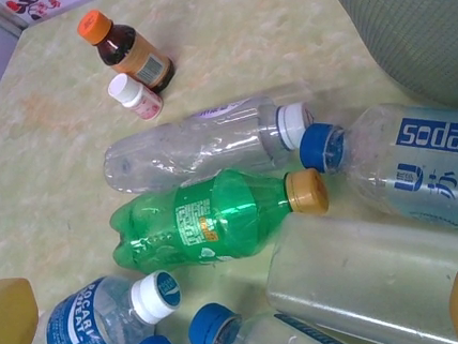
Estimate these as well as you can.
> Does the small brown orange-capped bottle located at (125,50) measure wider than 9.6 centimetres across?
No.
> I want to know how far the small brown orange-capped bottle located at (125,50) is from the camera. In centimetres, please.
39.3 centimetres.
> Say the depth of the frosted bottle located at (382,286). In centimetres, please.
19.5 centimetres.
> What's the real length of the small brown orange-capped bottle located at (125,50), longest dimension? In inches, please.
4.1 inches.
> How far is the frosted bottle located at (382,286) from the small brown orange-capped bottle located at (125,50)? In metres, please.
0.302 metres.
